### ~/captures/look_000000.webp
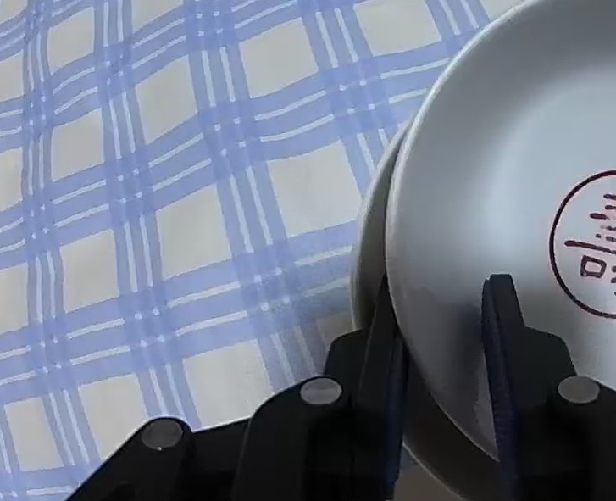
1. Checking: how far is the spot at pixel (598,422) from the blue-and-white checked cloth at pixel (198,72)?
19.1cm
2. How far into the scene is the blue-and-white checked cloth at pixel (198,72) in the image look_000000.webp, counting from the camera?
20.3cm
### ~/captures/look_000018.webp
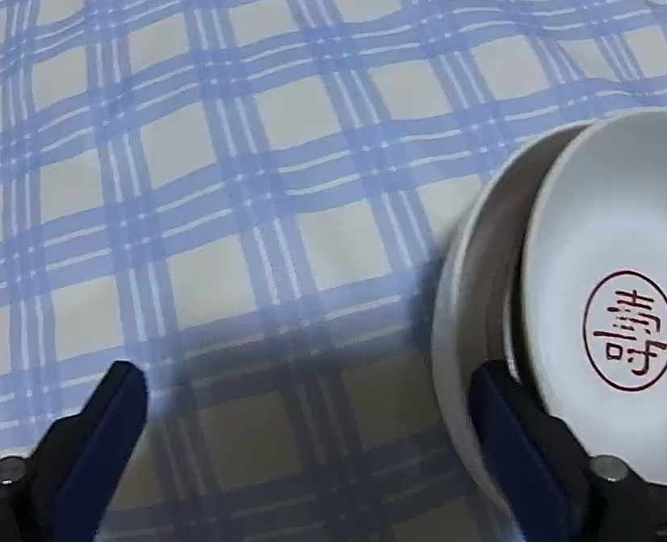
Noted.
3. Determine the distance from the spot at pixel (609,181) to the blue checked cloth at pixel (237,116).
14.0cm
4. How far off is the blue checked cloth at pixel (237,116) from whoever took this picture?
18.9cm
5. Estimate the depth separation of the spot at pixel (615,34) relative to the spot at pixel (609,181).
7.5cm
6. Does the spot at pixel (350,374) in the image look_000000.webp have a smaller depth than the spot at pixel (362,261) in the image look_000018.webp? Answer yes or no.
yes
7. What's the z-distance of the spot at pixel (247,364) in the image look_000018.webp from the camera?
16.5cm
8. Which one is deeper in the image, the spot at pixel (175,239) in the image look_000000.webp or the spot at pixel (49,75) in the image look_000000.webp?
the spot at pixel (49,75) in the image look_000000.webp
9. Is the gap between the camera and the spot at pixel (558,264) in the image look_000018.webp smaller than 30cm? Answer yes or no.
yes
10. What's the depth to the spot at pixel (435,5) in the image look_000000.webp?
18.8cm
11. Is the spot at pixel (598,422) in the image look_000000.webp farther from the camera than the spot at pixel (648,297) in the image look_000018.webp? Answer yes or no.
no
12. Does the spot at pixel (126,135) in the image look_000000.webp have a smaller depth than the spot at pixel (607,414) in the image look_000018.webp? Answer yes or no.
no
